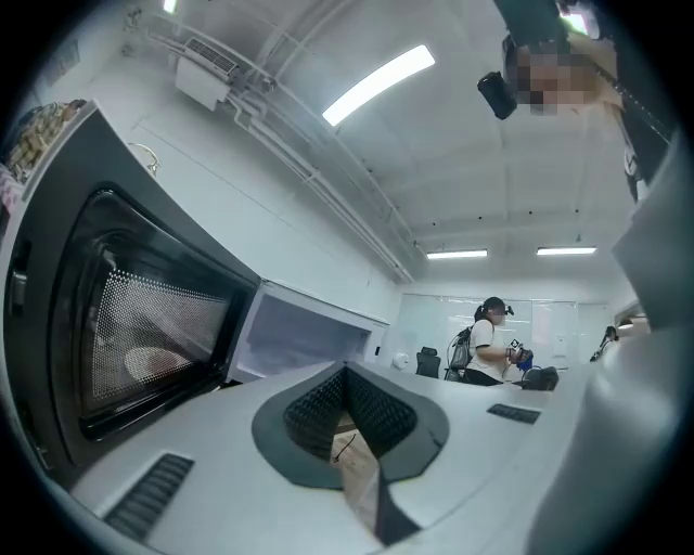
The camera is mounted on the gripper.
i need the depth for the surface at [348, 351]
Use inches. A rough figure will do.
The surface at [348, 351] sits about 19in away.
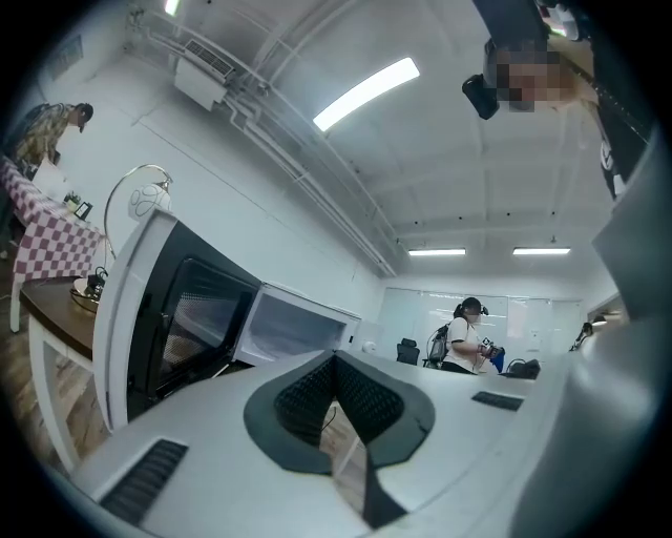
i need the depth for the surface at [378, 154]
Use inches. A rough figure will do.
The surface at [378, 154] sits about 98in away.
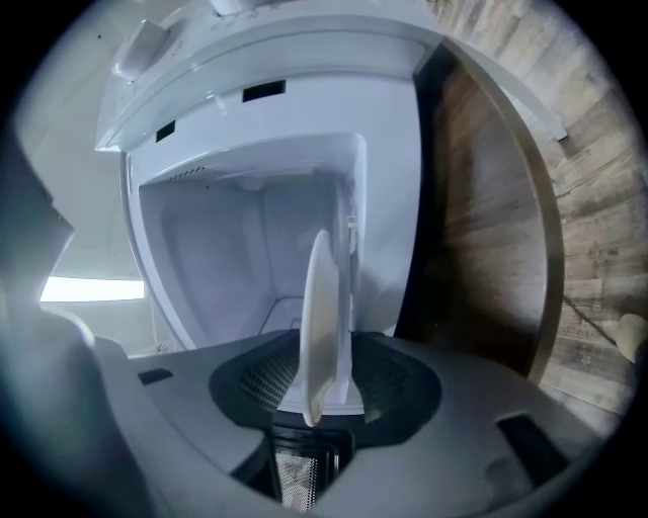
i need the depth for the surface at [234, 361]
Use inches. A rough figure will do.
The surface at [234, 361] sits about 2in away.
